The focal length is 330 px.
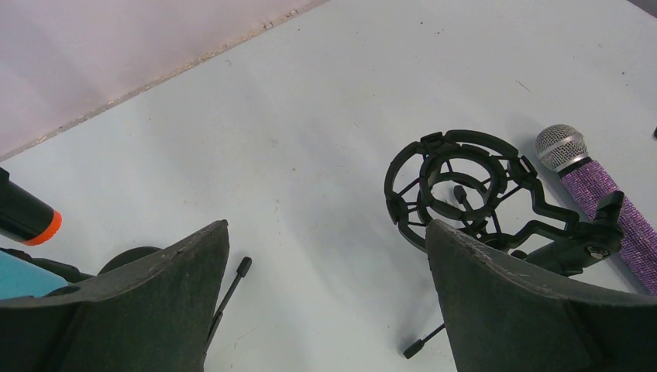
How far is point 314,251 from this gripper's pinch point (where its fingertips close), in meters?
0.24

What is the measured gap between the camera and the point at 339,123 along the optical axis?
458 mm

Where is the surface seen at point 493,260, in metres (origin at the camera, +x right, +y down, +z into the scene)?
(0.047, 0.021, 0.096)

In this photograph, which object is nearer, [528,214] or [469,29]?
[528,214]

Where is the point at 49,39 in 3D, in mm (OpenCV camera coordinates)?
(-354, -185, 415)

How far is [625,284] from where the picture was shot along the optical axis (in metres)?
0.35

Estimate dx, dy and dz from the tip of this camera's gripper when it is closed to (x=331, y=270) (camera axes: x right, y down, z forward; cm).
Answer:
(0.2, 7.6, 22.7)

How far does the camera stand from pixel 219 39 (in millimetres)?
543

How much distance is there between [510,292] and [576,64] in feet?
1.76

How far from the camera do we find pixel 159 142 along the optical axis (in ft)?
1.53

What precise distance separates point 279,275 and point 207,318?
263 mm

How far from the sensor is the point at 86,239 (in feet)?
1.36

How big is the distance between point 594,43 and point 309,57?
421mm

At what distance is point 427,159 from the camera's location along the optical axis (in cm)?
22.0

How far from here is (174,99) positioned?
0.50 metres

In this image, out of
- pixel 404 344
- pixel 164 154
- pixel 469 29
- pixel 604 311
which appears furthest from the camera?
pixel 469 29

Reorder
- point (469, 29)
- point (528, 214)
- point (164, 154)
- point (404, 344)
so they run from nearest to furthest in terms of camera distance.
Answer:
1. point (404, 344)
2. point (528, 214)
3. point (164, 154)
4. point (469, 29)

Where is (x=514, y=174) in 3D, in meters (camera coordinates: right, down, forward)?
(0.119, -0.007, 0.215)

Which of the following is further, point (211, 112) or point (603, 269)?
point (211, 112)

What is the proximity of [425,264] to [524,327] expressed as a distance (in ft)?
1.02

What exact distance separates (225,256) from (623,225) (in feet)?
1.32

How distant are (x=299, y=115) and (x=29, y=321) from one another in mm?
435

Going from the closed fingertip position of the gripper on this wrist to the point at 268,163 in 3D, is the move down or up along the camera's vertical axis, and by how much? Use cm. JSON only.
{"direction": "up", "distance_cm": 4.9}

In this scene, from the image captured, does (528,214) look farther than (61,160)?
No

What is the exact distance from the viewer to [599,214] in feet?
0.63

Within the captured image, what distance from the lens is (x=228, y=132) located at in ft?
1.53

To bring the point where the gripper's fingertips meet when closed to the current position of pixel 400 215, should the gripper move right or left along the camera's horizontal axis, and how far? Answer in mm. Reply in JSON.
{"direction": "right", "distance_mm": 49}
